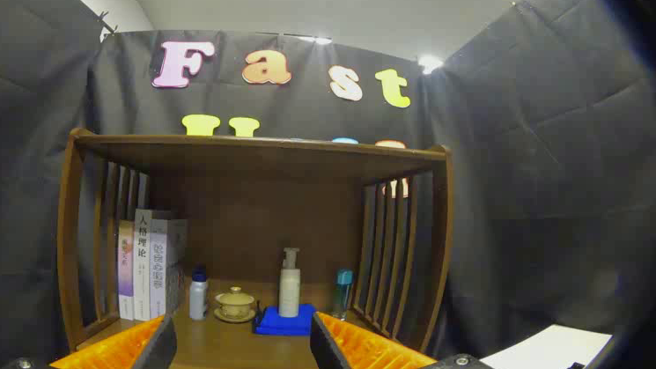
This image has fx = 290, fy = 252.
the lidded cup seen at (235, 302) depth (from camera): 0.514 meters.
depth reading for the pump bottle seen at (290, 283): 0.583 meters.
more distant: the small white bottle seen at (197, 295) or the wooden cabinet seen at (71, 237): The small white bottle.
